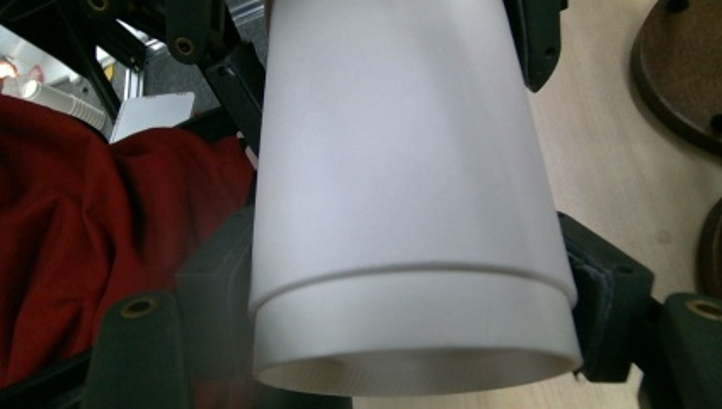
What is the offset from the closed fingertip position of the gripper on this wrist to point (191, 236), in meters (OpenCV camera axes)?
(-0.135, 0.018, 0.164)

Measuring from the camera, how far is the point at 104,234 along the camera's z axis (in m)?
0.252

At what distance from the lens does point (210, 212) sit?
298 millimetres

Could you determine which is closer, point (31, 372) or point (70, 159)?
point (31, 372)

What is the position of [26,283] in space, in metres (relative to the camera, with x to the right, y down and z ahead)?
(-0.210, 0.050, 0.231)

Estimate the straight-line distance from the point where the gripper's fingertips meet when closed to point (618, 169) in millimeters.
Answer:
131

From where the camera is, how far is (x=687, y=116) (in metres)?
0.162

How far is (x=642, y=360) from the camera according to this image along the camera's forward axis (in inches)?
2.58

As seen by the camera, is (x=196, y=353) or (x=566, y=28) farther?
(x=566, y=28)

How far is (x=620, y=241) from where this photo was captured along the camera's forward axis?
16.5 centimetres

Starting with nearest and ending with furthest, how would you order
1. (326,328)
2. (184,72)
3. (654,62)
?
(326,328) → (654,62) → (184,72)

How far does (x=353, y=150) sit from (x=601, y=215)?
158 millimetres

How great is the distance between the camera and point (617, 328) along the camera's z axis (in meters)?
0.067

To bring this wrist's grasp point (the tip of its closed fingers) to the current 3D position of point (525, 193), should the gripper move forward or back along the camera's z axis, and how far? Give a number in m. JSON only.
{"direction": "back", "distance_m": 0.050}

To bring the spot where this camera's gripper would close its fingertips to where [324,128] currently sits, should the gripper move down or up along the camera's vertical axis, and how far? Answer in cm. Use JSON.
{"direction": "up", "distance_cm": 2.0}

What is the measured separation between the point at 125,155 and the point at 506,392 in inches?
12.98

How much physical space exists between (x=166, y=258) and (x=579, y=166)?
0.258 m

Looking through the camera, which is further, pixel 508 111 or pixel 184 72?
pixel 184 72

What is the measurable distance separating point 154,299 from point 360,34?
0.061 m

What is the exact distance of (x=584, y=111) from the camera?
0.611 feet

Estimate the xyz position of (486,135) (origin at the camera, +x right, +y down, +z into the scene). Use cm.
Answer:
(2.1, -1.1, 6.1)

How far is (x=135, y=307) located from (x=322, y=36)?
6.1 cm

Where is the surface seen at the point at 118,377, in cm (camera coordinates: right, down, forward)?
(-3.3, 2.3, 4.9)

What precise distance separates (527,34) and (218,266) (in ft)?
0.327

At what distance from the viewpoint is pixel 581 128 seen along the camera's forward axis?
0.184 meters

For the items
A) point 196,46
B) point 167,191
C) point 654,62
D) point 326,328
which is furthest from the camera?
point 167,191

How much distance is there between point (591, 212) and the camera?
172 millimetres
